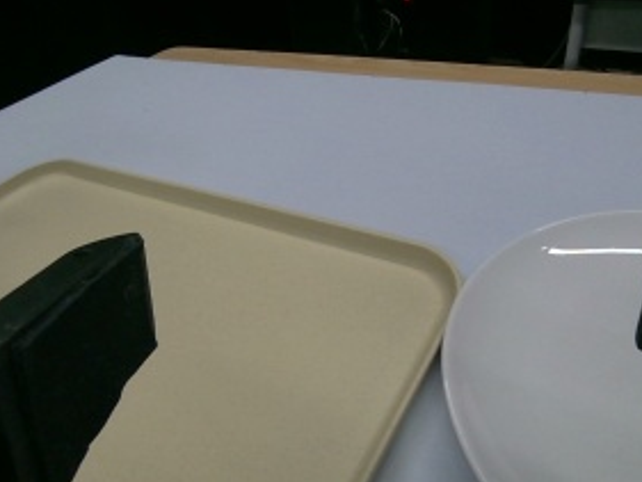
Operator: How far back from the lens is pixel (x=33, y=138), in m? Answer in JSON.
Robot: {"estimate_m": 0.507}
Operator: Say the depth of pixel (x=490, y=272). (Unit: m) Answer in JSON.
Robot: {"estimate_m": 0.236}
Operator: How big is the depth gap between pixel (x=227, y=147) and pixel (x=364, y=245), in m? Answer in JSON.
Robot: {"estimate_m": 0.143}
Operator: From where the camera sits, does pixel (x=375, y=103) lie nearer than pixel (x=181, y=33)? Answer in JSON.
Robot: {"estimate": true}
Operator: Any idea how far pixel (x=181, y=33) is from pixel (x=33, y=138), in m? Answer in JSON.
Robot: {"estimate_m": 0.994}
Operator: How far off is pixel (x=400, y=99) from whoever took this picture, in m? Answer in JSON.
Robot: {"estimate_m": 0.450}
